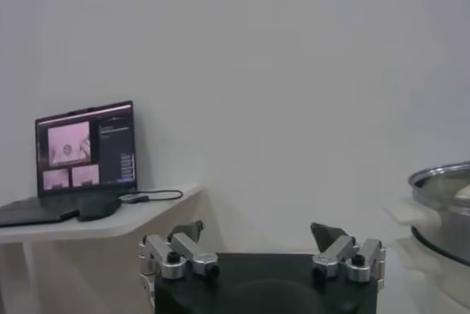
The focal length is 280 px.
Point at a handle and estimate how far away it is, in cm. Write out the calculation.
Position in the image: (409, 214)
Edge pixels: (391, 204), (436, 227)
Size in the image = √((436 - 391)² + (227 - 204)²) = 51 px
Actual size ≈ 6.7 cm
Distance from the camera = focal length × actual size / size in the image = 280 × 6.7 / 51 = 36.8 cm
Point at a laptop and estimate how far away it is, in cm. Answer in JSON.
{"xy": [86, 163], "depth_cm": 80.8}
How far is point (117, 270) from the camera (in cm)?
86.3
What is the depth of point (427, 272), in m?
0.347
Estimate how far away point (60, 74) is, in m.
0.871
